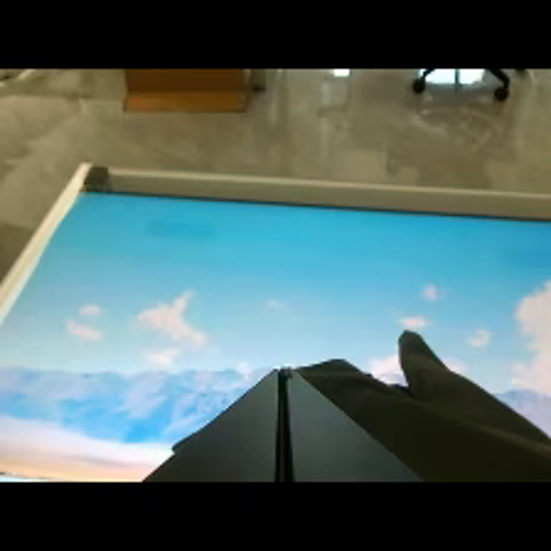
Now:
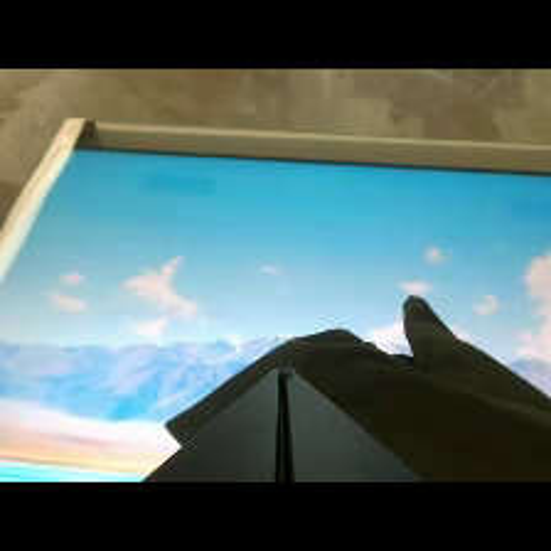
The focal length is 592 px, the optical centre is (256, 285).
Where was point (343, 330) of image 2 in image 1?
[342, 361]
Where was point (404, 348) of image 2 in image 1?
[400, 378]
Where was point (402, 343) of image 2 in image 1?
[397, 373]
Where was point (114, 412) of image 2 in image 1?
[126, 436]
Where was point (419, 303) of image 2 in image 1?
[413, 337]
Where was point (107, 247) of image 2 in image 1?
[119, 282]
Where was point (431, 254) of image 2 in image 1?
[428, 291]
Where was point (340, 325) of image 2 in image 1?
[342, 356]
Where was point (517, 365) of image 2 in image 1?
[510, 395]
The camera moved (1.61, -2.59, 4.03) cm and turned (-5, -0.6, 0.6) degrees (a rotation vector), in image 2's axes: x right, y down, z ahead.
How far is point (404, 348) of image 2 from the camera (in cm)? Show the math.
In image 1: (400, 378)
Lens distortion: small
With the camera's turn undone = (400, 378) rotated by (5, 0.6, -0.6) degrees = (406, 324)
Disparity in y = 324 − 348 = -24 px
Pixels from centre = 324 − 285 = 39 px
Depth = (focal length × move down − pixels from centre × move ahead) ÷ disparity = (592 × (-2.59) − 39 × 4.03) ÷ (-24) = (-1533.28 − 157.17) ÷ (-24) = -1690.45 ÷ (-24) = 70.4 cm
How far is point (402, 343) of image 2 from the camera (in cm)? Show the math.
In image 1: (397, 373)
Lens distortion: small
With the camera's turn undone = (397, 373) rotated by (5, 0.6, -0.6) degrees = (403, 319)
Disparity in y = 319 − 343 = -24 px
Pixels from centre = 319 − 285 = 34 px
Depth = (focal length × move down − pixels from centre × move ahead) ÷ disparity = (592 × (-2.59) − 34 × 4.03) ÷ (-24) = (-1533.28 − 137.02) ÷ (-24) = -1670.3 ÷ (-24) = 69.6 cm
